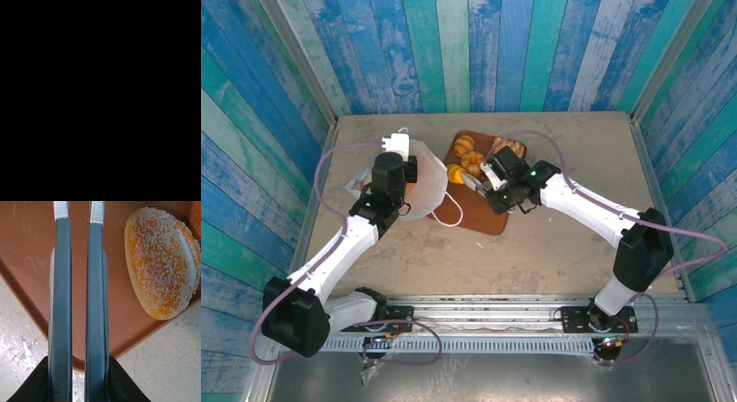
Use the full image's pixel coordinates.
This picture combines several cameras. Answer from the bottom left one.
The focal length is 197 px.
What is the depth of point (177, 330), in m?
0.220
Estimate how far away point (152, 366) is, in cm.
22.3
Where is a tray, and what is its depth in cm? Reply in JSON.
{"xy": [16, 230], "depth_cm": 23.5}
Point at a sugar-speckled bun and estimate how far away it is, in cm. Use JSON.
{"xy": [163, 263], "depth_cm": 16.8}
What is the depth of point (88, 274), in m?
0.085
